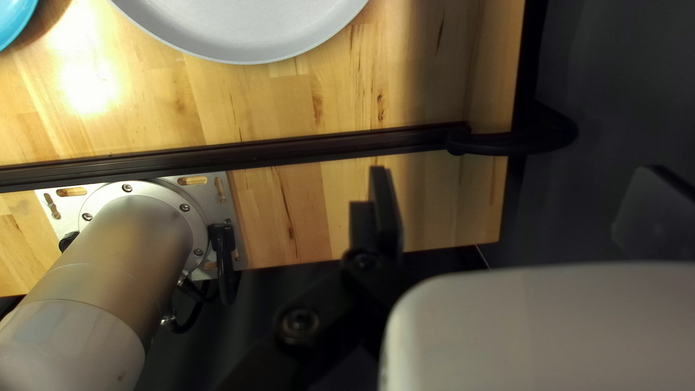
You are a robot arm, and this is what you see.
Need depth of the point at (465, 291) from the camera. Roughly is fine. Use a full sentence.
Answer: The distance from the camera to the point at (465, 291) is 8 cm.
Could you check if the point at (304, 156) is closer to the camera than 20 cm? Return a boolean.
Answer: false
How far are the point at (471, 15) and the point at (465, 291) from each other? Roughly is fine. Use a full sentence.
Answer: From the point at (471, 15) to the point at (465, 291) it is 33 cm.
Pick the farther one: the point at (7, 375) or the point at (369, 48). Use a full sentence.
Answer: For the point at (7, 375) versus the point at (369, 48), the deeper object is the point at (369, 48).
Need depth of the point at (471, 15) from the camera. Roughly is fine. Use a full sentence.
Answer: Along the camera's viewing axis, the point at (471, 15) is 35 cm out.
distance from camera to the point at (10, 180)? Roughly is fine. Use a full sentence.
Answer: From where the picture was taken, the point at (10, 180) is about 38 cm away.
